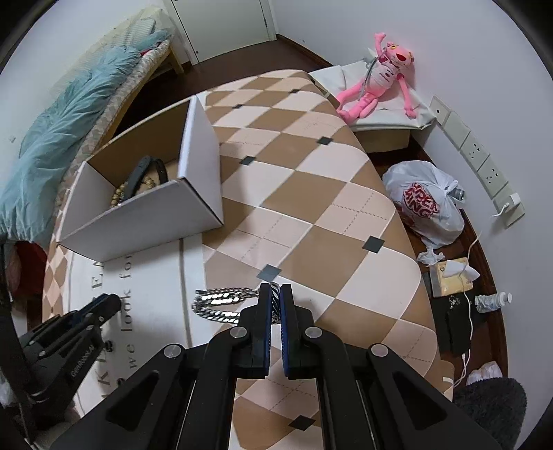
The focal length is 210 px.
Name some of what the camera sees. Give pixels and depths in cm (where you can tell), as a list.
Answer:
- pink plush (380,76): 50.0 cm
- tissue box (449,279): 42.2 cm
- silver chain (224,300)
- plastic bag (424,207): 43.5 cm
- checkered tablecloth (311,193): 18.2 cm

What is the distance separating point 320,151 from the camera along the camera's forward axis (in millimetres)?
200

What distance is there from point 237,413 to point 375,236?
6.93 inches

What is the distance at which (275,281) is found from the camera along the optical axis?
15.7 centimetres

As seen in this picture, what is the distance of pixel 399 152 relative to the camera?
664 millimetres

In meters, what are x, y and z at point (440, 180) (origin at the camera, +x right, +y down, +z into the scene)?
(0.466, -0.153, 0.450)

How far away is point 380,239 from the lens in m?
0.15

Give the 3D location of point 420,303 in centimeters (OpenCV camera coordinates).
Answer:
(11.0, 5.1, 12.8)

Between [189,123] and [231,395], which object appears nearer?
[231,395]

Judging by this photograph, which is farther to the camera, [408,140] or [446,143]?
[408,140]

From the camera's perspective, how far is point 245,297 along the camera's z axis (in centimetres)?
15.7

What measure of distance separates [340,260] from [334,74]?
34.08 inches

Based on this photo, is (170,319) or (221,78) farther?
(221,78)

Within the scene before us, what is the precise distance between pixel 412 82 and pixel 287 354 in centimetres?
83.9

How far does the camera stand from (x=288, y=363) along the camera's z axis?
0.06 m

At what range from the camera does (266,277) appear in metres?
0.16

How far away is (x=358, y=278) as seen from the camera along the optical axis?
0.480 ft

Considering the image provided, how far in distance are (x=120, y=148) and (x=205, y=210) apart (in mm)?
164
